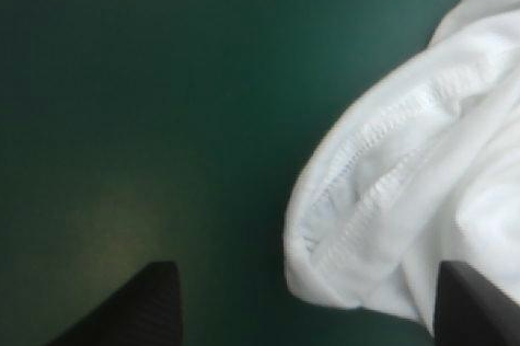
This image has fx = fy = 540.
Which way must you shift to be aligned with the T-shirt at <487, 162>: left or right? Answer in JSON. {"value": "right"}
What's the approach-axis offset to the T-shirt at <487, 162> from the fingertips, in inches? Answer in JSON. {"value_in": 1.9}
